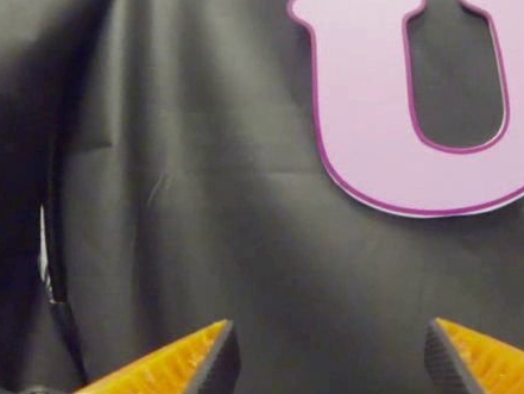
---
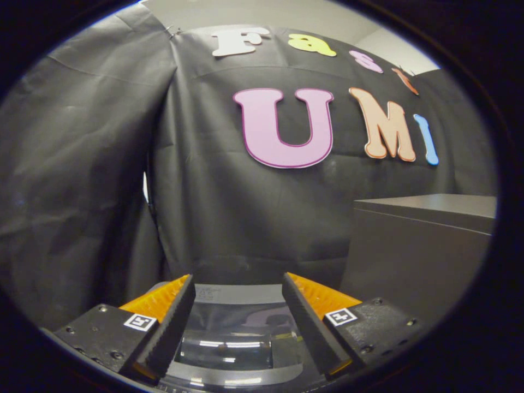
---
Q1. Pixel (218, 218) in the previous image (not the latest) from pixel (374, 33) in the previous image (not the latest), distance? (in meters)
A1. Just about 0.261 m.

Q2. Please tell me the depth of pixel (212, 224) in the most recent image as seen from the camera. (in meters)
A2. Pixel (212, 224) in the most recent image sits about 0.489 m away.

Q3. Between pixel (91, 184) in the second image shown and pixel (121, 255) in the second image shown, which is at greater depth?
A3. The farther one is pixel (121, 255) in the second image shown.

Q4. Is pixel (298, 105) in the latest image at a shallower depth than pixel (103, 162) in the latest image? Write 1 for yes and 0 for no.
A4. 0

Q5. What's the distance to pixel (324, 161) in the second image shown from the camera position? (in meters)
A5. Roughly 0.479 m from the viewpoint.

